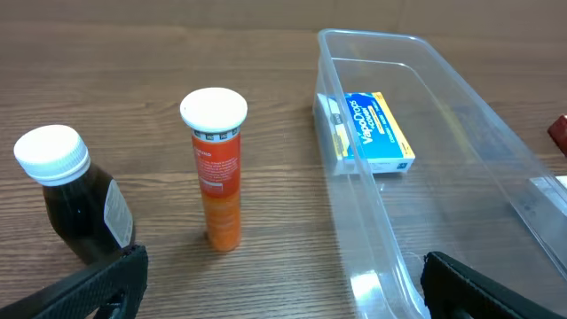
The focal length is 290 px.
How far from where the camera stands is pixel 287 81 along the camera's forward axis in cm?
43.6

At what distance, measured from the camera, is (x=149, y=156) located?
0.996 ft

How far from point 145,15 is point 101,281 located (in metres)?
0.59

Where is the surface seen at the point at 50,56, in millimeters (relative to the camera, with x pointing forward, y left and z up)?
(422, 345, 153)

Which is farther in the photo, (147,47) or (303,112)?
(147,47)

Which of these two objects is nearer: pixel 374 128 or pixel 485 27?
pixel 374 128

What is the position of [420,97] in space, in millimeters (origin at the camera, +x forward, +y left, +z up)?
(355, -169, 76)

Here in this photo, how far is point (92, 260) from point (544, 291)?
356mm

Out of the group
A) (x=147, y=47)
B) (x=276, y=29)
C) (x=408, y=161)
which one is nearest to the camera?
(x=408, y=161)

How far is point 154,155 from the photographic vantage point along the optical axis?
0.30 meters

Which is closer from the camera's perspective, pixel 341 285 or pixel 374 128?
pixel 341 285

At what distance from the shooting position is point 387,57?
350 millimetres

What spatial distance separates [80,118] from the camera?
1.097 feet

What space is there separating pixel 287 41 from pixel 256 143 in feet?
0.95

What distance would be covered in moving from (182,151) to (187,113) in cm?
18.1

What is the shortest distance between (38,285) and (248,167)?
190 millimetres

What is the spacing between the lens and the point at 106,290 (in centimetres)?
7.5

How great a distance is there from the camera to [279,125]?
361mm

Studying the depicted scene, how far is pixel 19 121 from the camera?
1.055 ft

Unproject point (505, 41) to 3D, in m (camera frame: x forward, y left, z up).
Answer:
(0.650, -0.506, 0.270)

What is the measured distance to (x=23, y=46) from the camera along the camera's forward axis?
1.428 ft

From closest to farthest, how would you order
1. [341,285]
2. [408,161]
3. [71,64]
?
[341,285], [408,161], [71,64]

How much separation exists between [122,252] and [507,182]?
306mm
